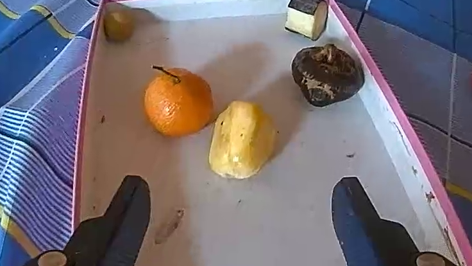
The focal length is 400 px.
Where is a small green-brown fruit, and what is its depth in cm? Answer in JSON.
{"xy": [118, 22], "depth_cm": 29.3}
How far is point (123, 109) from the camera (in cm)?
25.5
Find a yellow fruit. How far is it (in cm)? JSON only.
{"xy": [243, 140], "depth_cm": 20.9}
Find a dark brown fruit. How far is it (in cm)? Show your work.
Location: (328, 74)
Endpoints: (318, 45), (337, 103)
Apparent span = √((337 − 318)² + (103 − 45)²) = 61 px
Physical span ≈ 4.1 cm
Distance = focal length × physical span ÷ apparent span = 400 × 4.1 ÷ 61 = 26.9 cm
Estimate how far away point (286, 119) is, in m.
0.256
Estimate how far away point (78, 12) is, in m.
0.334
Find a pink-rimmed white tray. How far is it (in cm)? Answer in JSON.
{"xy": [397, 121], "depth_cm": 22.9}
